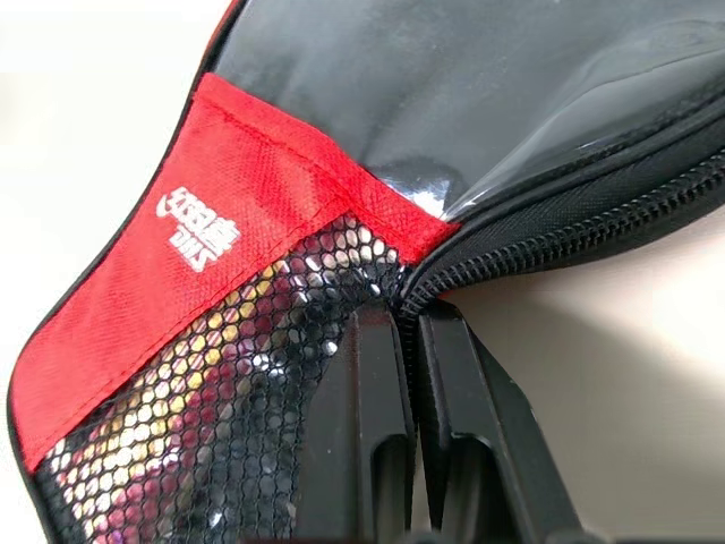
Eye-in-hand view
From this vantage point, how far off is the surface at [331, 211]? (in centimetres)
It's roughly 10 cm from the lens.

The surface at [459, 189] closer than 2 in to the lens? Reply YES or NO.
NO.

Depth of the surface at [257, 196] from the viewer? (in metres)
Close to 0.11 m.

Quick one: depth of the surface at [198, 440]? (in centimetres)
Around 11 cm.

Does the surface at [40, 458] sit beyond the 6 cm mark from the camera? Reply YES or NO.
YES.

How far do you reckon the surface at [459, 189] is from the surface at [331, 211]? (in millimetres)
About 29 mm, straight-line.

